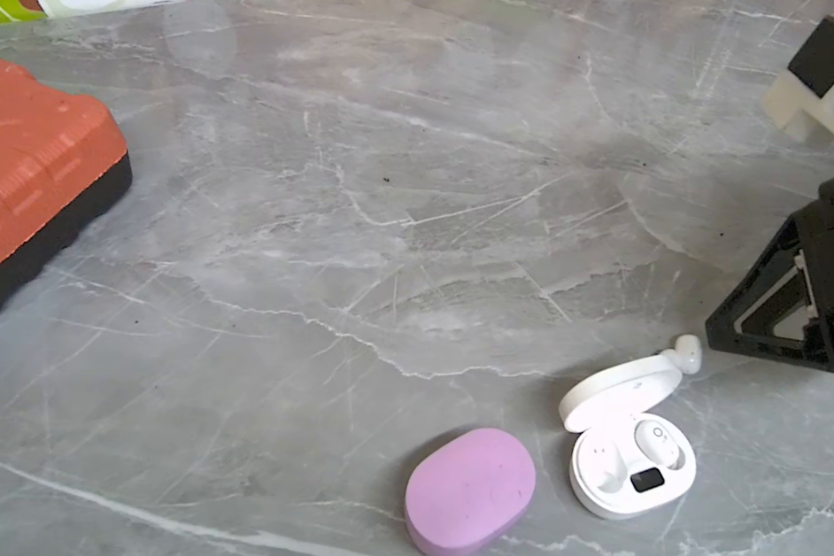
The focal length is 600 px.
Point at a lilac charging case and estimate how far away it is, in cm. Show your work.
Pixel: (471, 482)
Opposite edges: (410, 531), (528, 453)
Size in the image = √((528 - 410)² + (531 - 453)²) = 141 px
Actual size ≈ 6.0 cm
Distance from the camera = focal length × actual size / size in the image = 600 × 6.0 / 141 = 25.5 cm
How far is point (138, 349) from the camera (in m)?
0.304
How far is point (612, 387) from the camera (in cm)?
27.8
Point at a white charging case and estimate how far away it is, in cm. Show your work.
Pixel: (618, 482)
Opposite edges: (574, 447), (678, 429)
Size in the image = √((678 - 574)² + (447 - 429)²) = 106 px
Actual size ≈ 5.1 cm
Distance from the camera = focal length × actual size / size in the image = 600 × 5.1 / 106 = 28.9 cm
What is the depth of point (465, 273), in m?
0.355
